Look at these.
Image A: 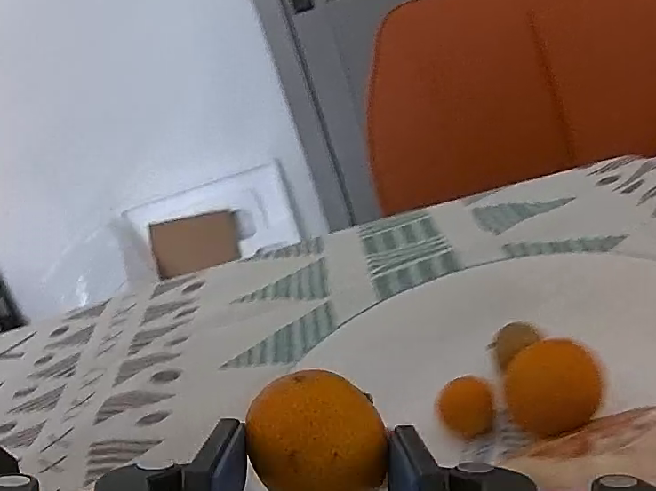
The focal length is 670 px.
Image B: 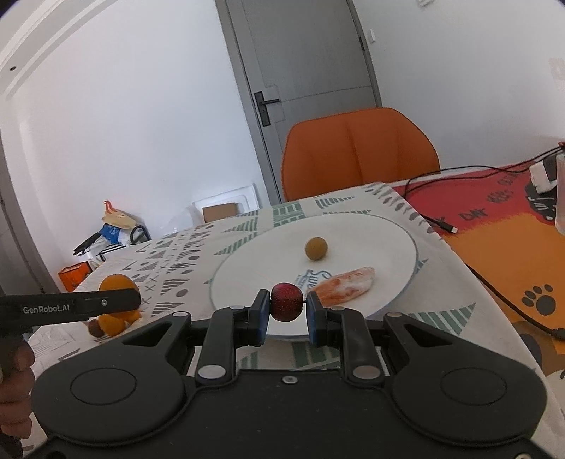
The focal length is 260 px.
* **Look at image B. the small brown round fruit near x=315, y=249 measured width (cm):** 2.9
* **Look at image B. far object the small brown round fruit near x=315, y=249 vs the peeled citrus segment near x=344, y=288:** small brown round fruit
